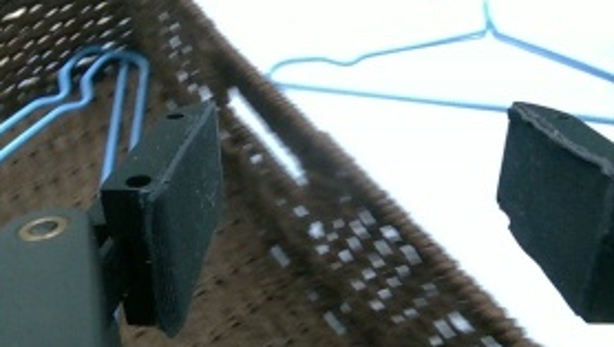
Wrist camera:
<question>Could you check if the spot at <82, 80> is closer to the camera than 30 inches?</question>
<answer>yes</answer>
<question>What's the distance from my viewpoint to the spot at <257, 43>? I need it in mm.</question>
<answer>420 millimeters or so.</answer>
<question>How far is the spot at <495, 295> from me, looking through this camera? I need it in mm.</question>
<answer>It's about 287 millimeters away.</answer>
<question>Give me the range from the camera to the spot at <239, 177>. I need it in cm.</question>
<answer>Roughly 30.5 centimeters from the viewpoint.</answer>
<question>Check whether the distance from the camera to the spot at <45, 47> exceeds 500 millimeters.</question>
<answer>no</answer>
